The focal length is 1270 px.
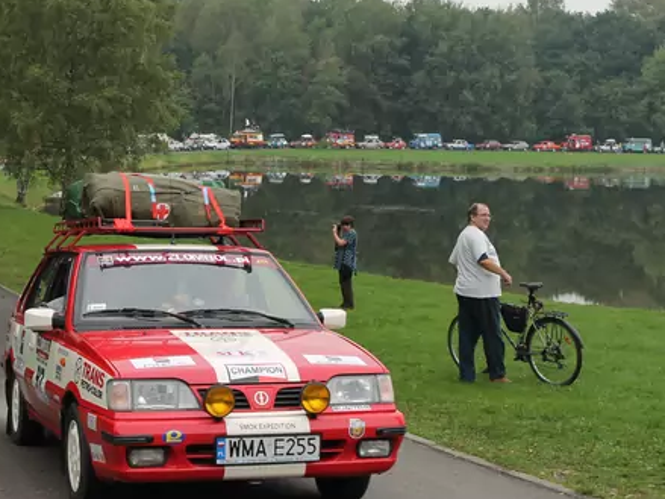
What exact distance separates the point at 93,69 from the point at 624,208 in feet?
105

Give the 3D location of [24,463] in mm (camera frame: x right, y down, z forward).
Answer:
(-2395, 1664, 9845)

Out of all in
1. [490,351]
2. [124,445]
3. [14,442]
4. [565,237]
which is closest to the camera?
[124,445]

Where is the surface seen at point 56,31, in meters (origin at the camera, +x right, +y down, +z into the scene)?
(-11.98, -9.48, 54.97)

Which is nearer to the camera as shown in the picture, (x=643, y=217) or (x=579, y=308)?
(x=579, y=308)

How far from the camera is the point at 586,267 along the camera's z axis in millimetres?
44827

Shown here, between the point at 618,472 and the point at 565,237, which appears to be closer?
the point at 618,472

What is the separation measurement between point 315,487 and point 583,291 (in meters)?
30.3

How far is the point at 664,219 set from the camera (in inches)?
2568

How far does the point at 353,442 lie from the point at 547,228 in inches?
2014

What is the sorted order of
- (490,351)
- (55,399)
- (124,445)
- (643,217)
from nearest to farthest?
(124,445)
(55,399)
(490,351)
(643,217)

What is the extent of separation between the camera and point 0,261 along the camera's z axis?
31658mm

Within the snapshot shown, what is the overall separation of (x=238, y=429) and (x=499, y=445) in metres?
4.03

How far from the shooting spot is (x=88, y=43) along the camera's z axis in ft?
181

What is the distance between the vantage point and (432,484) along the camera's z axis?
30.6ft

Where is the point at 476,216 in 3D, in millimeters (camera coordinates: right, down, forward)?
(1553, -360, 13819)

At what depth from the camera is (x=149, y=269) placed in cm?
899

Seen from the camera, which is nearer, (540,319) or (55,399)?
(55,399)

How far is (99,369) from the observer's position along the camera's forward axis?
7.79 metres

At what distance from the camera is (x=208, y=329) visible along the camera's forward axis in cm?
845

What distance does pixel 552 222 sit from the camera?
61236mm

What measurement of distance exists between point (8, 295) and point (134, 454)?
17913 mm

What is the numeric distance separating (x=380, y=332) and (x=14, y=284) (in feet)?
35.8
